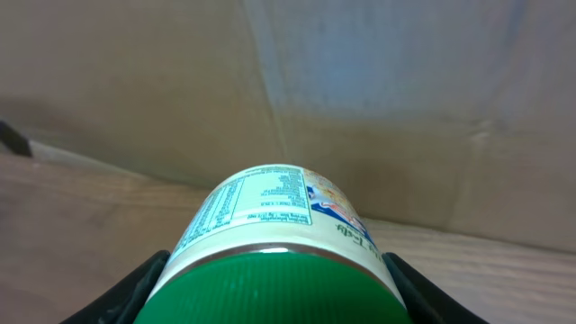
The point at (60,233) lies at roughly 14.1 inches from the camera.
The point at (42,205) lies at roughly 15.9 inches from the camera.
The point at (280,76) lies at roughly 8.3 inches from the camera.
